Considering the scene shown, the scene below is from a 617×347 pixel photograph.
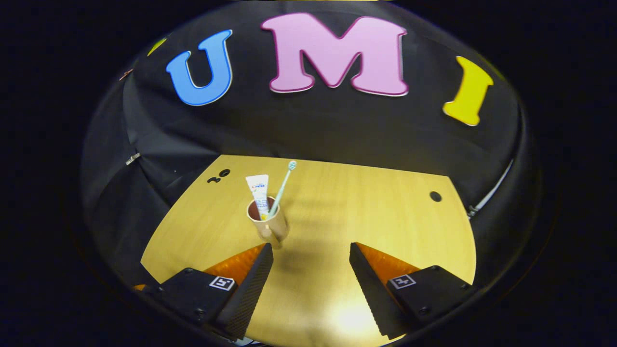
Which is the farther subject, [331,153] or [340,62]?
[331,153]

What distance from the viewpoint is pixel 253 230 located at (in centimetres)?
38.8

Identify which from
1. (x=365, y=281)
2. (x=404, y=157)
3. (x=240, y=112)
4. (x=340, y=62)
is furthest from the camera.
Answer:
(x=404, y=157)

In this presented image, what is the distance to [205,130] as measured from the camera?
51.3cm

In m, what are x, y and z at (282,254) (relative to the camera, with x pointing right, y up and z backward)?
(-0.065, -0.212, -0.332)

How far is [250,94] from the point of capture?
359 millimetres

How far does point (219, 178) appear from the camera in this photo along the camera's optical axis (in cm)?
58.2

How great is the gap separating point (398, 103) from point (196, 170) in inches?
37.18

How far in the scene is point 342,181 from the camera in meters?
0.52

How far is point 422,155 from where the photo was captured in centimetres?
44.1

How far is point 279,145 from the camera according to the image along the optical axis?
1.861ft

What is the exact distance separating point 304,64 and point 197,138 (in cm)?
58.9

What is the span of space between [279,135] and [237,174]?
10.24 inches

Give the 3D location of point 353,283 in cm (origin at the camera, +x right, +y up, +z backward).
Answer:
(9.8, -26.6, -25.6)

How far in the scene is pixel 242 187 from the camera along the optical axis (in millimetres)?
533

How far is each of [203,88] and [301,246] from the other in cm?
60.3

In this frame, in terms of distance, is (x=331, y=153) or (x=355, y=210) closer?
(x=355, y=210)
